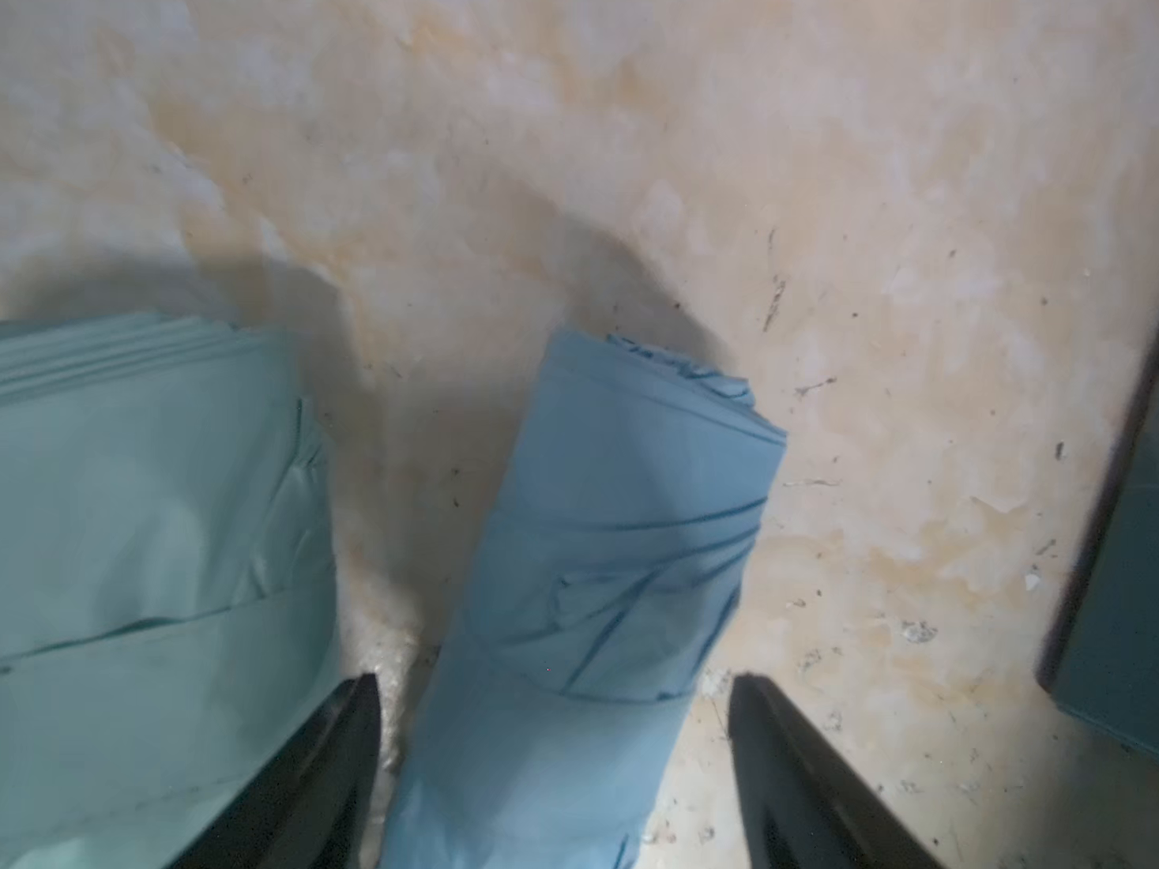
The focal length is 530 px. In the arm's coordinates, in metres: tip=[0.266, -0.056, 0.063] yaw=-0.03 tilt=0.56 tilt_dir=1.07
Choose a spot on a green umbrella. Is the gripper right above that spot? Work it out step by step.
Green umbrella: pixel (95, 543)
Spot straight below the gripper: (558, 688)
Offset right in the picture ≈ -0.082 m
Offset up in the picture ≈ 0.029 m
Picture right, in the arm's axes = (cos(yaw), sin(yaw)) = (cos(-0.03), sin(-0.03)) = (1.000, -0.030)
Picture up, in the arm's axes = (-sin(yaw), cos(yaw)) = (0.030, 1.000)
Move = offset right × picture right + offset up × picture up = -0.082 × (1.000, -0.030) + 0.029 × (0.030, 1.000) = (-0.081, 0.031) m
Target = tip + move = (0.266, -0.056) + (-0.081, 0.031) = (0.185, -0.025) m
Length of the move = √((-0.081)² + 0.031²) = 0.087 m
Lined up (within 0.02 m)? 0.087 ≥ 0.02, so no
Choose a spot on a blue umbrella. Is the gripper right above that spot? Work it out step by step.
Blue umbrella: pixel (611, 534)
Spot straight below the gripper: (558, 688)
Offset right in the picture ≈ 0.010 m
Offset up in the picture ≈ 0.027 m
Picture right, in the arm's axes = (cos(yaw), sin(yaw)) = (cos(-0.03), sin(-0.03)) = (1.000, -0.030)
Picture up, in the arm's axes = (-sin(yaw), cos(yaw)) = (0.030, 1.000)
Move = offset right × picture right + offset up × picture up = 0.010 × (1.000, -0.030) + 0.027 × (0.030, 1.000) = (0.011, 0.027) m
Target = tip + move = (0.266, -0.056) + (0.011, 0.027) = (0.277, -0.029) m
Length of the move = √(0.011² + 0.027²) = 0.029 m
Lined up (within 0.02 m)? 0.029 ≥ 0.02, so no
